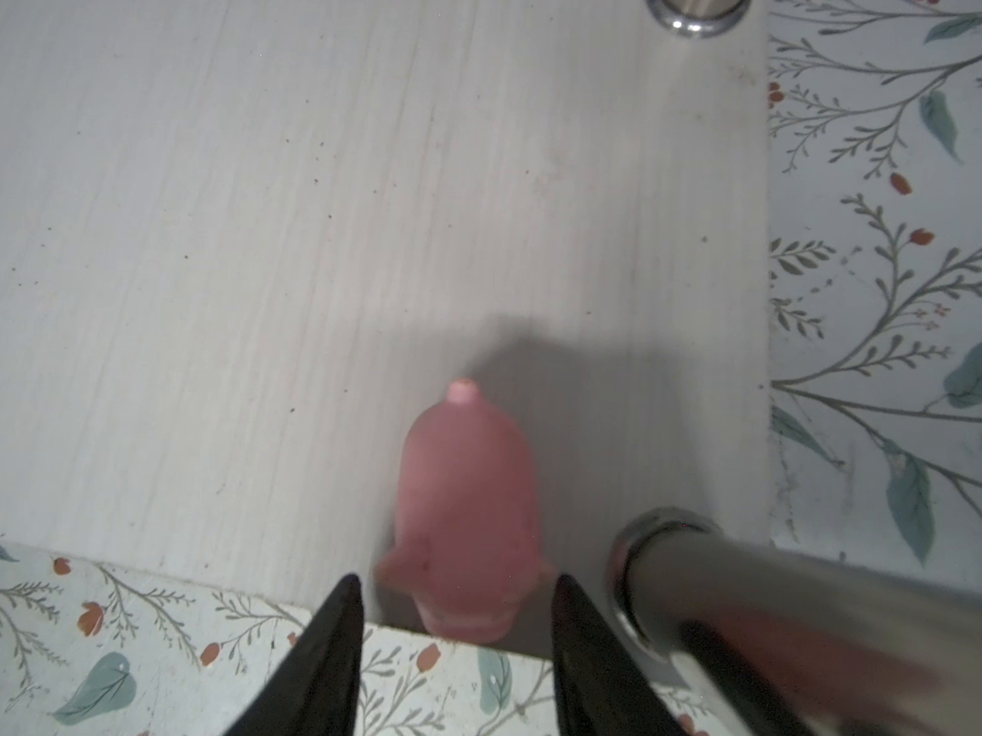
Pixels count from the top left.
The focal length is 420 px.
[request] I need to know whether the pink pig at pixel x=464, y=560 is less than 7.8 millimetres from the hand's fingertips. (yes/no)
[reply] no
